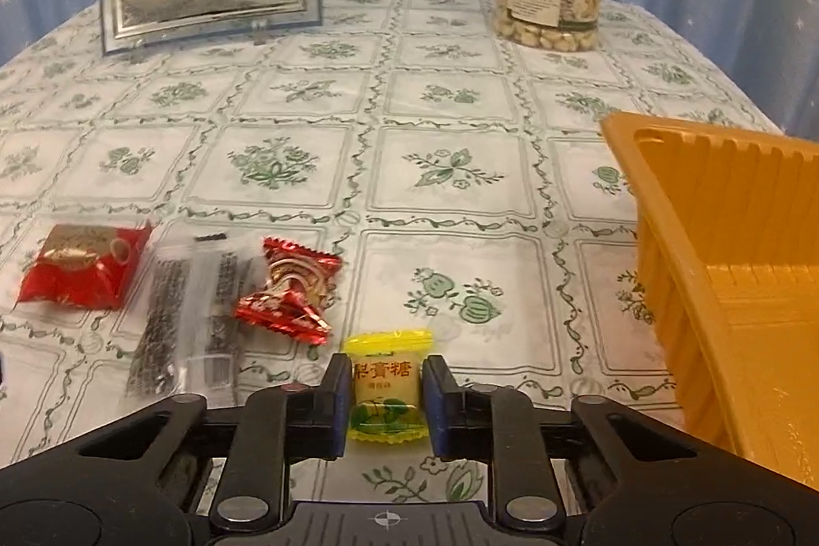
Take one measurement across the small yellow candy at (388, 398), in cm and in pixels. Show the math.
Physical size ≈ 3.5 cm
Opposite edges: (386, 331), (391, 444)
Size in the image = sqrt((391 - 386)^2 + (444 - 331)^2) = 113 px
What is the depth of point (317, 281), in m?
0.196
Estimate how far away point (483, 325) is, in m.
0.191
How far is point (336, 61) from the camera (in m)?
0.375
